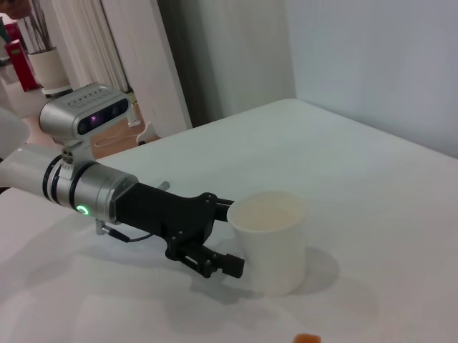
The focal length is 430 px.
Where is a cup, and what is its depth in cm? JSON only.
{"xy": [268, 221], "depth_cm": 42.6}
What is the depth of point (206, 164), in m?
0.719
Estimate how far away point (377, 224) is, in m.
0.497
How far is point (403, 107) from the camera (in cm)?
68.1
